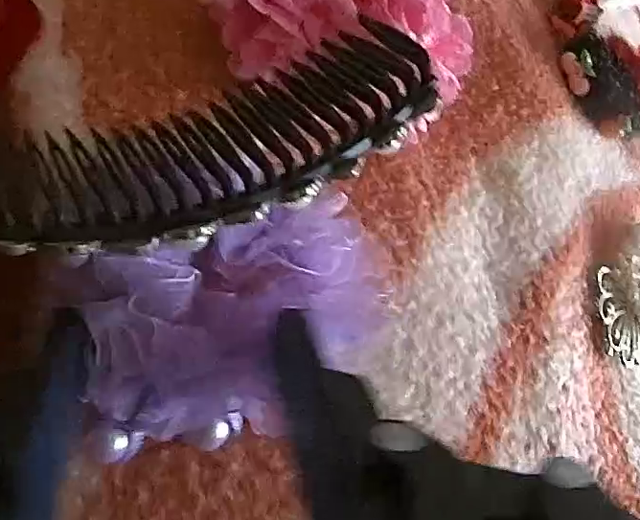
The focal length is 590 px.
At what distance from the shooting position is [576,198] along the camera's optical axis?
243mm

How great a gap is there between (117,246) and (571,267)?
0.187 metres

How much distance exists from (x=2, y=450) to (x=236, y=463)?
2.94 inches

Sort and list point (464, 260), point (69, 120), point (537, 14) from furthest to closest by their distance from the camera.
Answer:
1. point (537, 14)
2. point (464, 260)
3. point (69, 120)

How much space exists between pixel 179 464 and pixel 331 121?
0.088m

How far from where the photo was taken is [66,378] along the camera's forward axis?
9.5 centimetres

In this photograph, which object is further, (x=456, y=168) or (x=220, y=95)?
(x=456, y=168)

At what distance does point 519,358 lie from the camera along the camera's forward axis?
0.198m

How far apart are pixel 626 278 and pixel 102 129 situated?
229 mm

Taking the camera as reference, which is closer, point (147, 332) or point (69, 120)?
point (147, 332)

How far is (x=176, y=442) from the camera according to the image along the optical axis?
0.134m

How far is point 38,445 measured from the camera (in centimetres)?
7.7

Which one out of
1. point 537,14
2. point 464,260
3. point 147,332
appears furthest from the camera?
point 537,14

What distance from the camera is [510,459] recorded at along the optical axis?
0.182 meters

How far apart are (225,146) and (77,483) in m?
0.085

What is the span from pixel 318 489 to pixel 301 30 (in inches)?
4.85

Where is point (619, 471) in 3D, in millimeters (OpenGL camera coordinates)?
(128, -89, -211)

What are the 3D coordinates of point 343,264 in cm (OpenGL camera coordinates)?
(0.6, -0.1, -13.9)

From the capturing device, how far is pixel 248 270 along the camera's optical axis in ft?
0.413

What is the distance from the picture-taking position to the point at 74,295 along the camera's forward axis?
118 millimetres

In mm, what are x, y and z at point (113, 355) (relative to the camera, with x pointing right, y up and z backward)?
(-40, -20, -113)

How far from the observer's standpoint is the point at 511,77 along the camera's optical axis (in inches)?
9.45

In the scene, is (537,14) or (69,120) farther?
(537,14)
